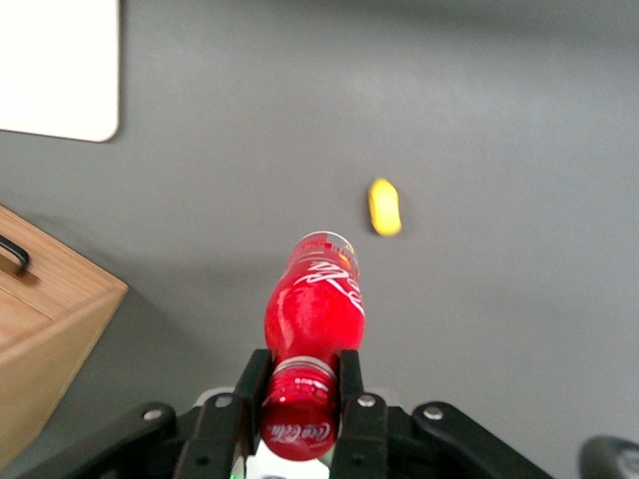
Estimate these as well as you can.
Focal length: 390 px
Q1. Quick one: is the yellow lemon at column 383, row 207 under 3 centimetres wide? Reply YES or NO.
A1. NO.

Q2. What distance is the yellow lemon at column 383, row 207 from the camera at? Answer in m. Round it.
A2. 0.60 metres.

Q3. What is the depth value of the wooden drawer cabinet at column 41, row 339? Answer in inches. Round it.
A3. 18 inches.

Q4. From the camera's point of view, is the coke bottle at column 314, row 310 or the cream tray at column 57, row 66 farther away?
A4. The cream tray.

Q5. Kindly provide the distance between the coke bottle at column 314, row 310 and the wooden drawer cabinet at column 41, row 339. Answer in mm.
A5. 469 millimetres.

